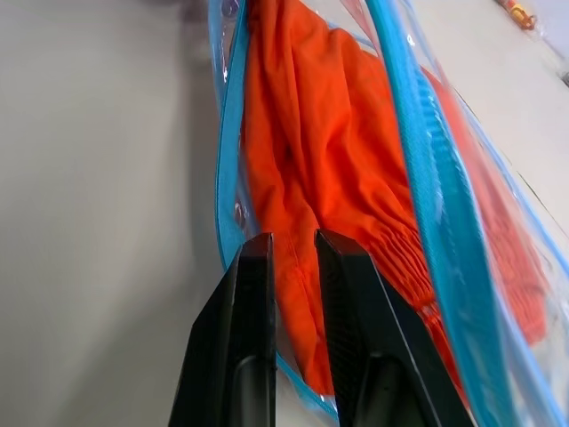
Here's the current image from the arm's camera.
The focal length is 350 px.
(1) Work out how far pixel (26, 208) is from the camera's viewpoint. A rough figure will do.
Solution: About 114 mm.
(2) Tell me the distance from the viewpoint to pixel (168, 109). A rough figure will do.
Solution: About 156 mm.
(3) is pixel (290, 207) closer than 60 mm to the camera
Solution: No.
